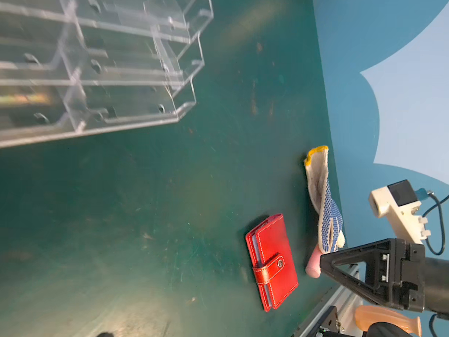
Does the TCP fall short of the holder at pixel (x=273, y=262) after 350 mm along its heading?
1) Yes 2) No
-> 2) No
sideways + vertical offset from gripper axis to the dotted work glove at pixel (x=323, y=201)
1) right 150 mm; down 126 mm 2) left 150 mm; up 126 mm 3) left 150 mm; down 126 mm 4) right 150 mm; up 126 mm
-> 1) right 150 mm; down 126 mm
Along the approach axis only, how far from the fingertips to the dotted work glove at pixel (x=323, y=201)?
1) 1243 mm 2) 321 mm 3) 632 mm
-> 2) 321 mm
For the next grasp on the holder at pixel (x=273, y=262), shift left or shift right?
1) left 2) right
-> 2) right
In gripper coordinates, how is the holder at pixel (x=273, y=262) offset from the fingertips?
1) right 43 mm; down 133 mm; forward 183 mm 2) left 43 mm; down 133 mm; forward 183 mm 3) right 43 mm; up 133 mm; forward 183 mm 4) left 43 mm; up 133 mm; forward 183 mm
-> 1) right 43 mm; down 133 mm; forward 183 mm
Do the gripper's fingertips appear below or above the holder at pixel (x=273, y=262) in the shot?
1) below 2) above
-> 1) below
